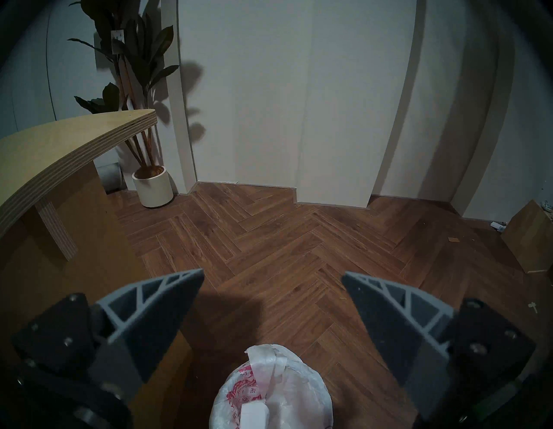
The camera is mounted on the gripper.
How far would I have to move to get from the trash bin at x=270, y=397 to the surface at x=322, y=273 in a straight line? Report lengths in centimeters.
59.7
Using depth, how far is the surface at x=139, y=106 from the surface at x=384, y=107? Report lengths in centimeters.
137.5
Of the two, the trash bin at x=270, y=397 and the surface at x=384, y=107, which is closest to the camera?
trash bin at x=270, y=397
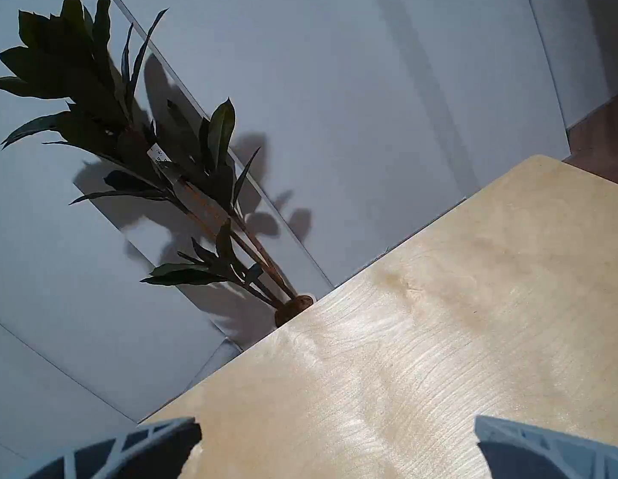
How far would I have to move to get from the surface at x=401, y=460 to the surface at x=338, y=344 in a straight line? Report lengths in centimeters.
22.4
Using depth, how far is the surface at x=130, y=114 from the surface at x=197, y=175? Report lengths in centimeters.
28.1
Of the two, the surface at x=584, y=158 and the surface at x=130, y=114, which is closest to the camera?
surface at x=130, y=114
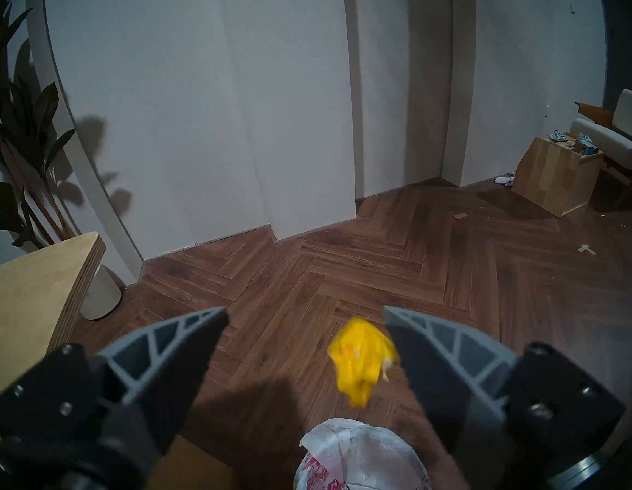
How far would I have to move to get from the surface at x=97, y=155 to the surface at x=321, y=392 in a straight line? Report lengths in centimeters.
142.1
Using depth, how far is the surface at x=397, y=206 from the surface at x=260, y=196? Report lengths in centimeters.
83.5
Of the two, the surface at x=97, y=155 and the surface at x=321, y=392, which is closest to the camera?
surface at x=321, y=392
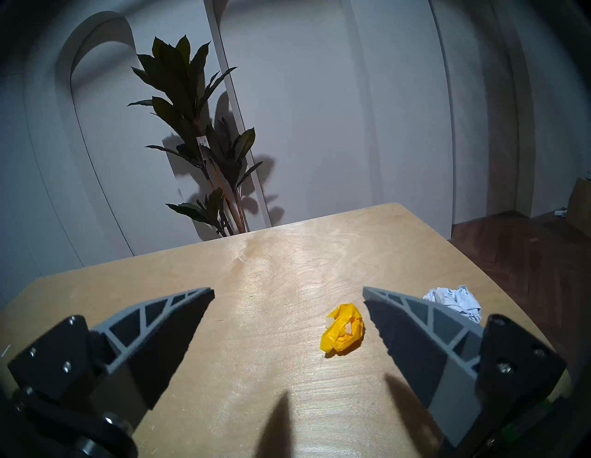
How far would I have to move to get from the yellow wad at x=342, y=328 to the white paper ball at x=455, y=300 in a straight line? Report lengths in centimeters.
10.7
Using depth, how far is the surface at x=220, y=253 from the surface at x=168, y=173? Report lengths in centimeters.
142.9
Of the two, the surface at x=351, y=112 and the white paper ball at x=455, y=300, which is closest to the camera?
white paper ball at x=455, y=300
